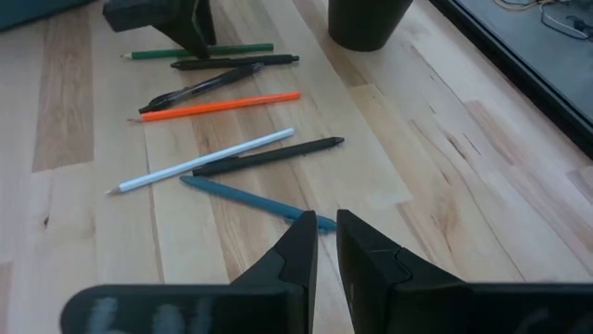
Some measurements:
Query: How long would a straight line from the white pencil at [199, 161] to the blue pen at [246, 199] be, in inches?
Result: 2.2
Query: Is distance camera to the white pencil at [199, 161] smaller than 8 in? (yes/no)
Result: No
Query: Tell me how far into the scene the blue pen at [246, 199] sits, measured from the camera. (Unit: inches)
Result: 10.0
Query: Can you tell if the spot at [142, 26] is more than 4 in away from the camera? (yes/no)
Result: Yes
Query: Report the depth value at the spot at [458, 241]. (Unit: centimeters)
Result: 26.1
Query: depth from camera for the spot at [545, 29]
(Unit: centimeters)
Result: 231.6
